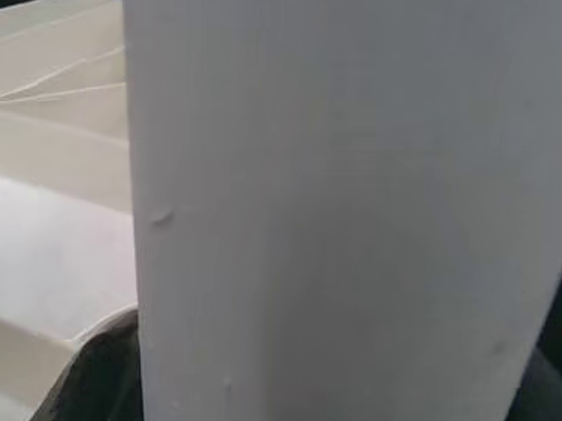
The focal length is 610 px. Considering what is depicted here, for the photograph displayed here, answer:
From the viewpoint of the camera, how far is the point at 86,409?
6.0 cm

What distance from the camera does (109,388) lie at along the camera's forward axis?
0.204ft

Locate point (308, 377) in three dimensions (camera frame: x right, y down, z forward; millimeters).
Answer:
(2, 14, 52)

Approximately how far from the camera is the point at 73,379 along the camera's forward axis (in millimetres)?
64

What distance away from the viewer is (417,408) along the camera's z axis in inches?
2.08

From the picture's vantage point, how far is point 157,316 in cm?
5.5

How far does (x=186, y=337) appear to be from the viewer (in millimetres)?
53

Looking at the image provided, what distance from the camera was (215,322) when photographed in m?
0.052

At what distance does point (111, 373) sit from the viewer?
0.210 feet

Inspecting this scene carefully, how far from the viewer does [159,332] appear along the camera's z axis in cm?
5.5

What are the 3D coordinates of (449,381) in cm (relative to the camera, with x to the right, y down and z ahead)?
(1.5, 1.5, 5.3)

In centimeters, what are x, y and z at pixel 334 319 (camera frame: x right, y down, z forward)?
(0.4, 0.9, 5.2)
